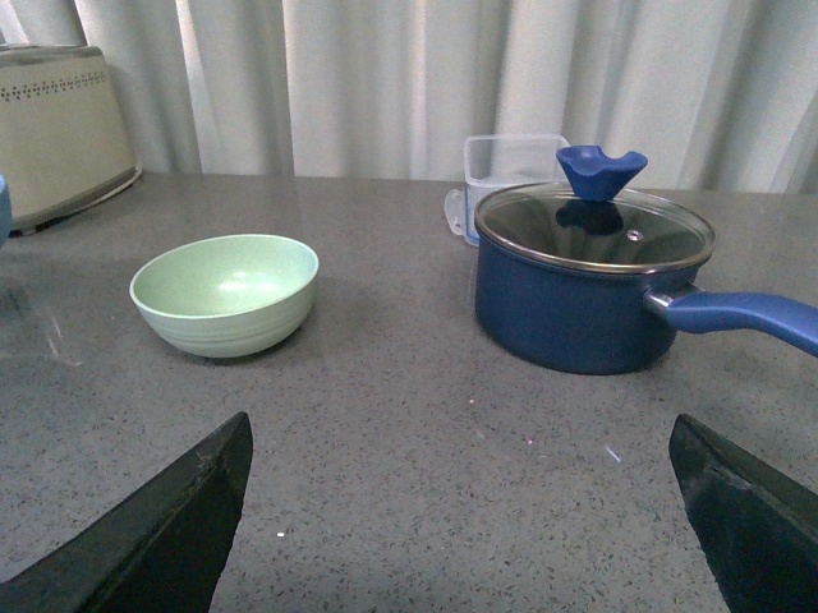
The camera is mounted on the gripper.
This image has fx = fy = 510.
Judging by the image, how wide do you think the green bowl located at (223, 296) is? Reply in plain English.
Looks like 12.6 centimetres.
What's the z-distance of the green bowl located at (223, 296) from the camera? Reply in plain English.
44.0 centimetres, roughly.
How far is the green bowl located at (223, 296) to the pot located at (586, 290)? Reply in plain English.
That's roughly 29.7 centimetres.
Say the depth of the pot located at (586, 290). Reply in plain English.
32.9 centimetres or so.
